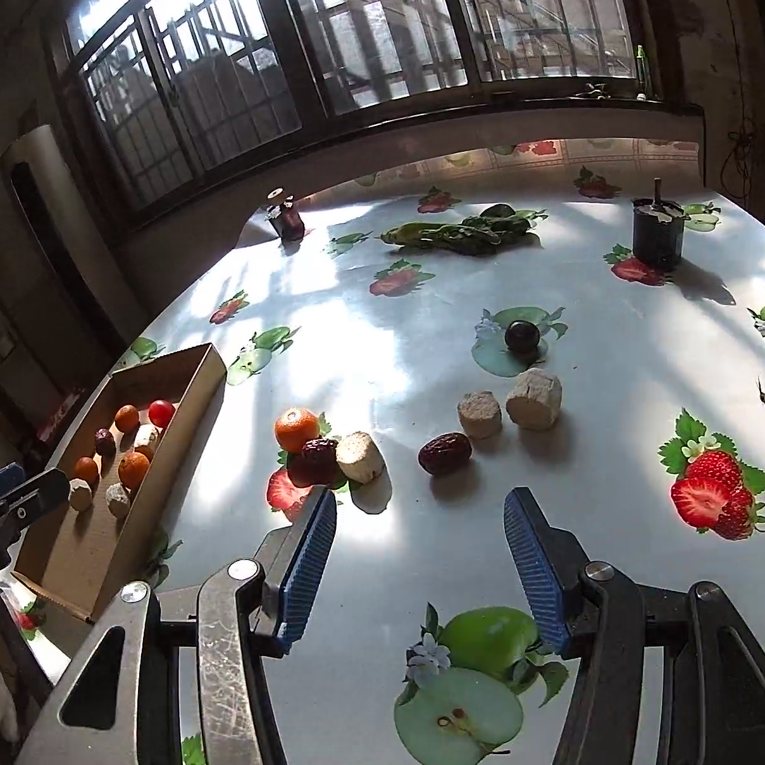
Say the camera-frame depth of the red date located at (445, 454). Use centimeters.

22.3 cm

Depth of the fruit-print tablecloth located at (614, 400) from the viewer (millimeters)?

238 mm

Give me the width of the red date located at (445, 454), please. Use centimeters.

2.3 cm

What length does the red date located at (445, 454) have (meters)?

0.032 m

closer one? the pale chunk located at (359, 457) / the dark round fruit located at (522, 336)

the pale chunk

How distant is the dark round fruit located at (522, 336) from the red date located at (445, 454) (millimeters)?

117 mm

